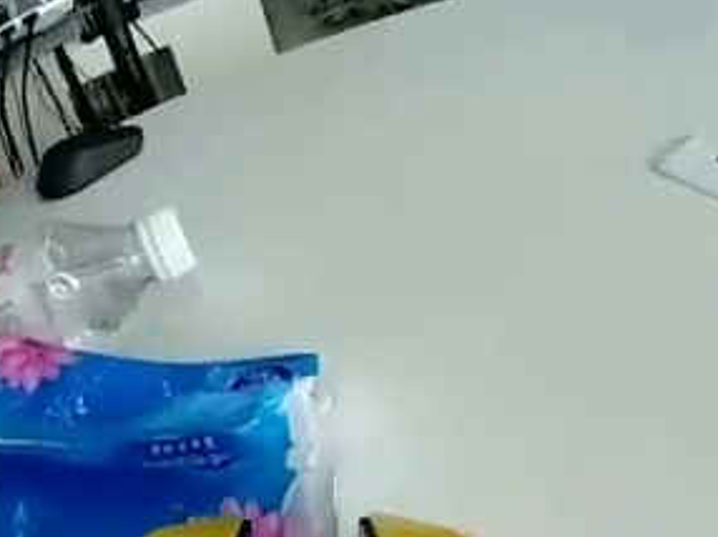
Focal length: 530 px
1. Can you see whether the surface at (699, 437) or the surface at (367, 287) is farther from the camera?
My answer is the surface at (367, 287).
2. How far back from the lens is the surface at (234, 475)?
Around 120 millimeters.
3. Depth estimate for the surface at (485, 412), please.
155 millimeters from the camera.
4. Give me the difference in range between the surface at (129, 131) and the surface at (164, 390), the first being farther.
The surface at (129, 131) sits 236 millimeters further back.
5. The surface at (397, 282) — depth?
Around 212 millimeters.
6. Please estimate how far the surface at (129, 131) lies from the surface at (164, 390).
It comes to 310 millimeters.
